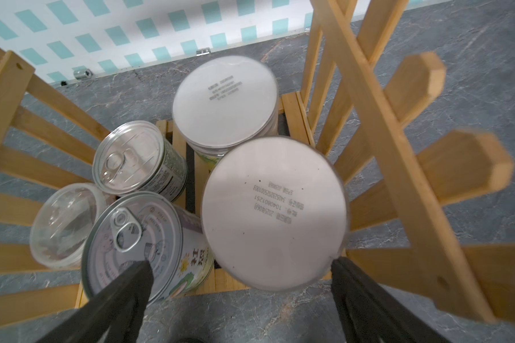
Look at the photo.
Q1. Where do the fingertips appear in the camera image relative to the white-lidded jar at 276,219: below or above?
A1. Below

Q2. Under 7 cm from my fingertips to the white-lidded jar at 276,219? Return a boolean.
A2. True

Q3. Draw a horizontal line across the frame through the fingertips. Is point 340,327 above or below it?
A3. Below

